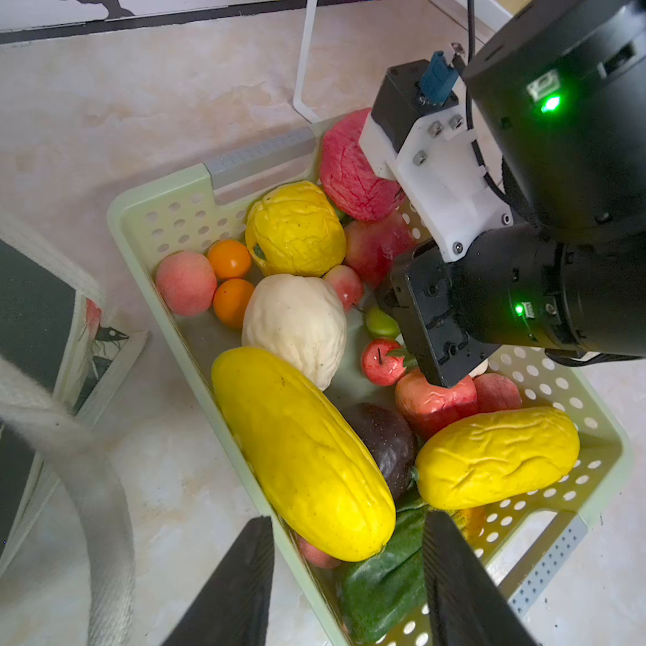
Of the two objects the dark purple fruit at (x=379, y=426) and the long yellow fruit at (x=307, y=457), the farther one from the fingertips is the dark purple fruit.
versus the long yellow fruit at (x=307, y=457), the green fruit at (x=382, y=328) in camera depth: farther
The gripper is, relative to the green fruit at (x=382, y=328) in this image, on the left.
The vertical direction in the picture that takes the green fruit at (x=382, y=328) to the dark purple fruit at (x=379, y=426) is down.
